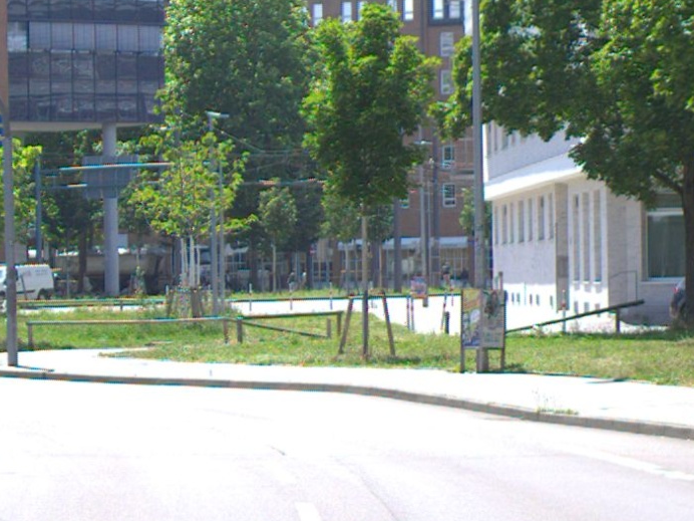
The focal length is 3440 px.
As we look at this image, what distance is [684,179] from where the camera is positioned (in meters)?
72.8

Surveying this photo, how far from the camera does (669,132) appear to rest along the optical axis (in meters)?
61.8

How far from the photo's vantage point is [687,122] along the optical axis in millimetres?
61546

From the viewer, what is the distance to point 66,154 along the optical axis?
76998mm
